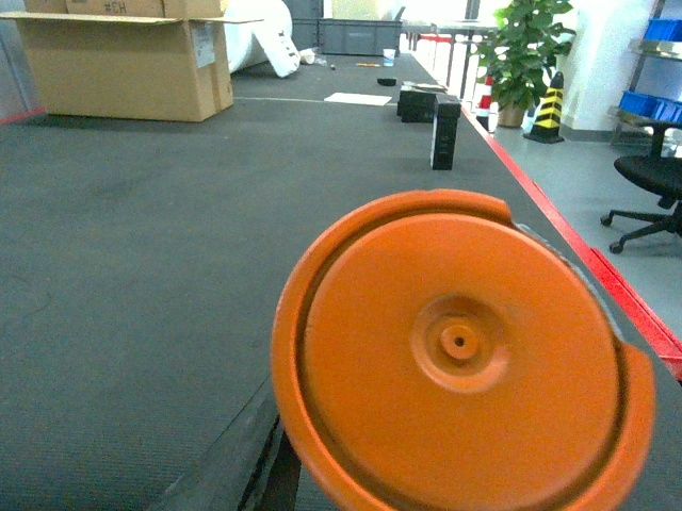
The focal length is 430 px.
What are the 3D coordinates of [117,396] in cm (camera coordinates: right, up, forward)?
(-19.6, -11.2, 36.2)

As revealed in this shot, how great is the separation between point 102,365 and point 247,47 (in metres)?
1.724

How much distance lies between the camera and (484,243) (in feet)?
0.214

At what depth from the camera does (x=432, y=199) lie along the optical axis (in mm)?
66

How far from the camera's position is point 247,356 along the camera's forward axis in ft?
1.336

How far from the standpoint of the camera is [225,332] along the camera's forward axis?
0.435 m

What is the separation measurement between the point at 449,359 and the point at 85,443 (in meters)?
0.359

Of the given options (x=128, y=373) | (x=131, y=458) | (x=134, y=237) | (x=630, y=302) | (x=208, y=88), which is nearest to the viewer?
(x=131, y=458)

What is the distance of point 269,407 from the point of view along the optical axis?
71 mm

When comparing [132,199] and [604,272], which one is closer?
[604,272]

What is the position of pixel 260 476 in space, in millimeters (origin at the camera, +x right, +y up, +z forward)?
(-13, -32, 65)

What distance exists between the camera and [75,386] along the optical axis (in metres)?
0.370

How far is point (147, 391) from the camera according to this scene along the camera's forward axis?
36.9 centimetres

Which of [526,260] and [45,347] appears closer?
[526,260]

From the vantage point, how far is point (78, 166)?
33.62 inches

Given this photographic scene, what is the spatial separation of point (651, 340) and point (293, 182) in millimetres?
607

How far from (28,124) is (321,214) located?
948 mm

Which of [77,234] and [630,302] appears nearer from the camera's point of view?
[630,302]

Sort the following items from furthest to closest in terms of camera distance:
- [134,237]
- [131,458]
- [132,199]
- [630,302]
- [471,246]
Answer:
1. [132,199]
2. [134,237]
3. [630,302]
4. [131,458]
5. [471,246]

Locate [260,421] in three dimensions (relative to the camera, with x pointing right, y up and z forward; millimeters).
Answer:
(-14, -26, 70)

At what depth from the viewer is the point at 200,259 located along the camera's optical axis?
1.835 ft

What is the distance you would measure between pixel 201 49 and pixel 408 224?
1.274 m
